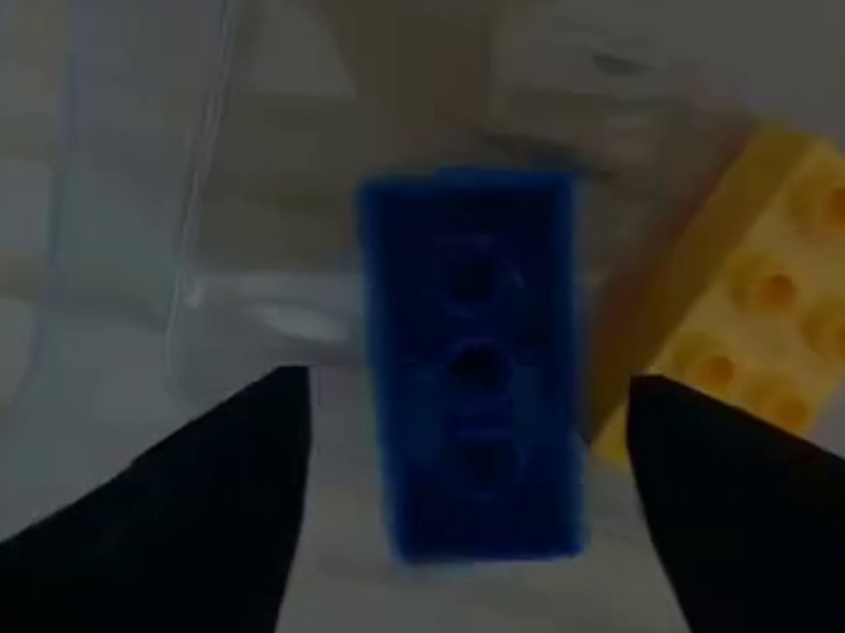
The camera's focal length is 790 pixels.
### Were the wrist camera rolled upside down about its lens axis, would the blue brick at pixel (470, 230) show up to the left or right of the yellow brick at pixel (750, 316)?
right

### To stop the yellow brick at pixel (750, 316) from being pushed sideways into the blue brick at pixel (470, 230), which side of the yellow brick at pixel (750, 316) should a stopper go on, right or left, as the camera sees it?
left

